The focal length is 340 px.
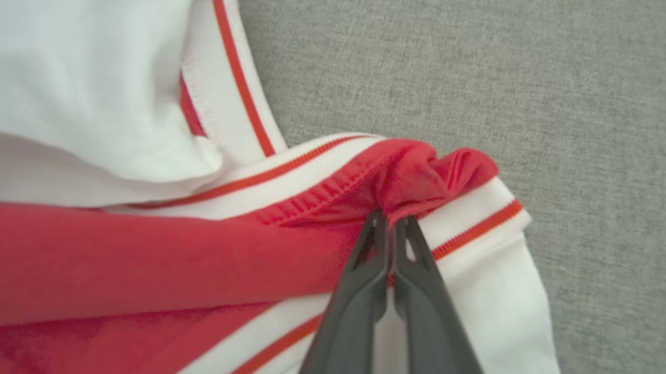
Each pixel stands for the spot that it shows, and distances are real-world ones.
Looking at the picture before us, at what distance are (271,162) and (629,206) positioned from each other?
0.364 feet

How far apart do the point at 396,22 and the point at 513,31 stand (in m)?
0.048

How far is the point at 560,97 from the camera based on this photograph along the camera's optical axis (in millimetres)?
115

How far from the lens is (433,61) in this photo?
12.8cm

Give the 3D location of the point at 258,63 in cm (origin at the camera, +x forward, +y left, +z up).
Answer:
(13.9, 2.9, 4.8)

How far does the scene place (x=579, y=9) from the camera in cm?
13.3

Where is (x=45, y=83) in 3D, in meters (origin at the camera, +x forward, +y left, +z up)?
(0.097, 0.075, 0.027)

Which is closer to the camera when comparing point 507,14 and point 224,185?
point 224,185

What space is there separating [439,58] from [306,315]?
103mm

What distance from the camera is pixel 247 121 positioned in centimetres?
11.9

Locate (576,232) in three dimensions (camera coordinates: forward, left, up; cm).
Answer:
(9.4, -7.3, -1.4)

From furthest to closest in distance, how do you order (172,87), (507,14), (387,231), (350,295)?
(507,14), (172,87), (387,231), (350,295)

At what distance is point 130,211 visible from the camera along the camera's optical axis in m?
0.108

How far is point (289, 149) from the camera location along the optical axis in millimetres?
109

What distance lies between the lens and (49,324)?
101 mm

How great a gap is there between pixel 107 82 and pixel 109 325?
0.066 meters

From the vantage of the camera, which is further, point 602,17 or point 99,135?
point 602,17

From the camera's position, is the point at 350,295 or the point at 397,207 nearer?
the point at 350,295

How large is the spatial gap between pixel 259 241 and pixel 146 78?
0.186ft

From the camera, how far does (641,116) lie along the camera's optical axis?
10.7cm

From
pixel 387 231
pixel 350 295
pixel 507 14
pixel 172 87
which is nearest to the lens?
pixel 350 295

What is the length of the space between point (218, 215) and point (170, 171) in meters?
0.017

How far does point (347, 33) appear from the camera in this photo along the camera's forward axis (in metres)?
0.141
